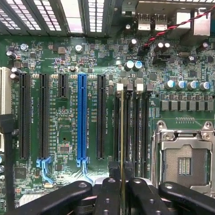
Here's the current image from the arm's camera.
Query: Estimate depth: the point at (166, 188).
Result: Somewhere near 96mm.
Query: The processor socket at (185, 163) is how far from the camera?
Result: It's 200mm away.
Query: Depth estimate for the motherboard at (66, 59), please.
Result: Around 193mm.
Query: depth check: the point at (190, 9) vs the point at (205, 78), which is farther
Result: The point at (205, 78), by depth.
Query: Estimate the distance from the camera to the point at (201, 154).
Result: 199mm.
